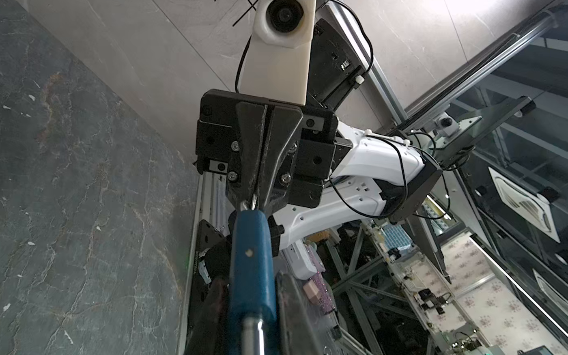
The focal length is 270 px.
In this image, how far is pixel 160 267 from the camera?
398 mm

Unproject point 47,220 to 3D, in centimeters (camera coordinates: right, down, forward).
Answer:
(-26.5, 4.5, 28.6)

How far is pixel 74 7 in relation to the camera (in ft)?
1.564

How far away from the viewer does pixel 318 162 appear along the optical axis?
0.686 feet

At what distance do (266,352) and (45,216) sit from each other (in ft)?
1.121

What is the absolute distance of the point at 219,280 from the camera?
0.093m

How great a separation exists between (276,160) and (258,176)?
0.015 metres

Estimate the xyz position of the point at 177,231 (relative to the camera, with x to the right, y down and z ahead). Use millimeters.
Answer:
(-188, 85, 471)

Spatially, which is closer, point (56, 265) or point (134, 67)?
point (56, 265)

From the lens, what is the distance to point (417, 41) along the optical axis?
2.180 feet

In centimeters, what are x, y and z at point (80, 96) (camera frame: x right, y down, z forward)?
(-35.8, -13.2, 43.0)

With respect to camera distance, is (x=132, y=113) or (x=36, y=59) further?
(x=132, y=113)

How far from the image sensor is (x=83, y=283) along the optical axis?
29.0 cm

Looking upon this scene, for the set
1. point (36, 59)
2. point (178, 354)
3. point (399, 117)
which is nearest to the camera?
point (178, 354)

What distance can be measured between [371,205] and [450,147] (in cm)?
36.1

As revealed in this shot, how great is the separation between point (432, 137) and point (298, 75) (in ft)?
2.239

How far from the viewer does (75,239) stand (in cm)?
30.5

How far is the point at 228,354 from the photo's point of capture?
68mm

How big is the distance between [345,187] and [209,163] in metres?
0.323

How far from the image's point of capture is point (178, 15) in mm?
526

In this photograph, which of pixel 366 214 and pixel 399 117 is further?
pixel 399 117

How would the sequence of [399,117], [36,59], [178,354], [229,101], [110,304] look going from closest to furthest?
[229,101] < [110,304] < [178,354] < [36,59] < [399,117]

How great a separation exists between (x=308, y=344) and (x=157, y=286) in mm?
365
